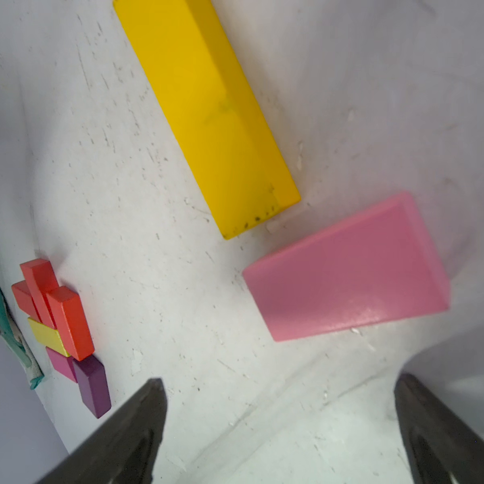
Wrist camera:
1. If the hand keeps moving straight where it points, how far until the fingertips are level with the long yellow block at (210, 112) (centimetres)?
~3.3 centimetres
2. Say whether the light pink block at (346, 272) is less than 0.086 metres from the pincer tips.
Yes
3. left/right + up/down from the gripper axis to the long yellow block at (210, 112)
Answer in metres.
0.023 metres to the left; 0.082 metres up
